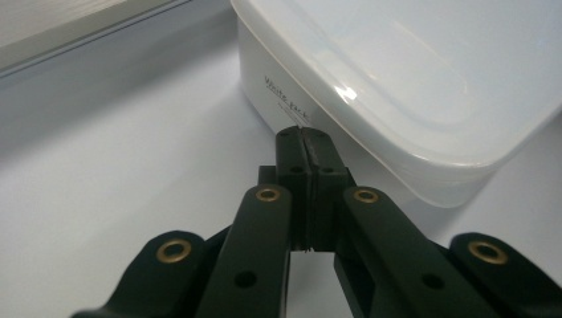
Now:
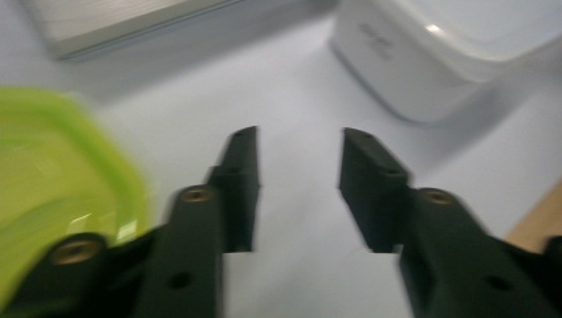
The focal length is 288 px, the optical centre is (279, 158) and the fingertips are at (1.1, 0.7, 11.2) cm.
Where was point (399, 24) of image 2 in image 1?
[310, 95]
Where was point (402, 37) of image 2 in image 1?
[316, 109]
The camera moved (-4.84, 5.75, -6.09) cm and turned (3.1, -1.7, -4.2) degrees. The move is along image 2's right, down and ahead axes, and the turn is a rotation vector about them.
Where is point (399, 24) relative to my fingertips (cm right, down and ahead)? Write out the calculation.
In image 1: (310, 95)
Lens distortion: small
With the camera's turn undone = (310, 95) rotated by (-3.1, 1.7, 4.2) degrees = (322, 114)
Parallax in y = 114 − 24 = 90 px
Pixels from centre = 114 − 158 = -44 px
Depth = (focal length × move down − pixels from centre × move ahead) / parallax = (288 × 5.75 − (-44) × (-6.09)) / 90 = (1656 − 267.96) / 90 = 1388.04 / 90 = 15.4 cm
Right of the camera = (x − centre x) × depth / focal length = (399 − 279) × 15.4 / 288 = 6.4 cm
Down from the camera = (y − centre y) × depth / focal length = (24 − 158) × 15.4 / 288 = -7.2 cm
Offset = (right, down, depth) − fingertips = (6.4, -7.2, 15.4) − (1.1, 0.7, 11.2) = (5.3, -7.9, 4.2) cm
If I closed now, would that point be between the fingertips? no
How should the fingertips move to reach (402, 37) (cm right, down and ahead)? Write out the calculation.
In image 1: (316, 109)
Lens distortion: small
With the camera's turn undone = (316, 109) rotated by (-3.1, 1.7, 4.2) degrees = (327, 128)
Parallax in y = 128 − 37 = 91 px
Pixels from centre = 128 − 158 = -30 px
Depth = (focal length × move down − pixels from centre × move ahead) / parallax = (288 × 5.75 − (-30) × (-6.09)) / 91 = (1656 − 182.7) / 91 = 1473.3 / 91 = 16.2 cm
Right of the camera = (x − centre x) × depth / focal length = (402 − 279) × 16.2 / 288 = 6.9 cm
Down from the camera = (y − centre y) × depth / focal length = (37 − 158) × 16.2 / 288 = -6.8 cm
Offset = (right, down, depth) − fingertips = (6.9, -6.8, 16.2) − (1.1, 0.7, 11.2) = (5.8, -7.5, 5.0) cm
If I closed now, would that point be between the fingertips? no
